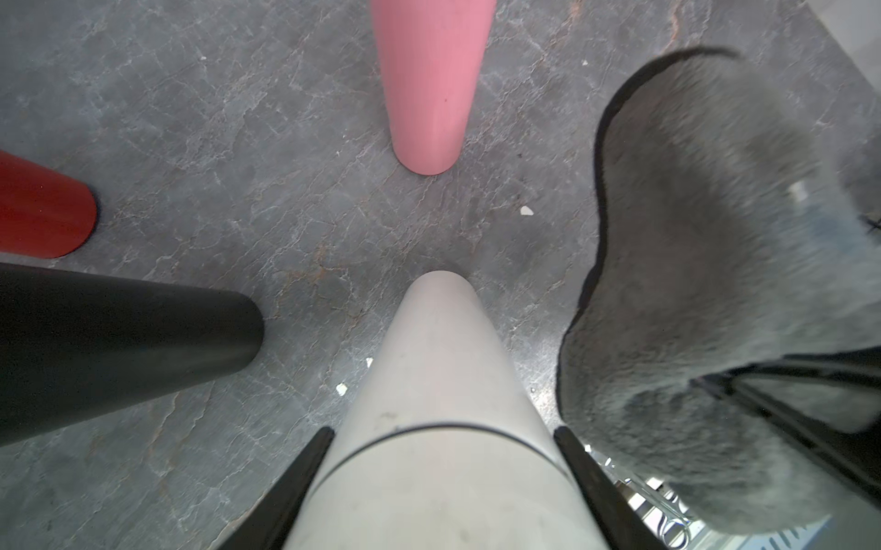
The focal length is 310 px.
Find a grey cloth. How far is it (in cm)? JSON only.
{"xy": [738, 264], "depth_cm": 8.9}
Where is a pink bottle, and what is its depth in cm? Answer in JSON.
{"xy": [432, 35], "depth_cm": 13.6}
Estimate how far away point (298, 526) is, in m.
0.060
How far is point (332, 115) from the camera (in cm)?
27.9
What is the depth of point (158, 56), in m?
0.271
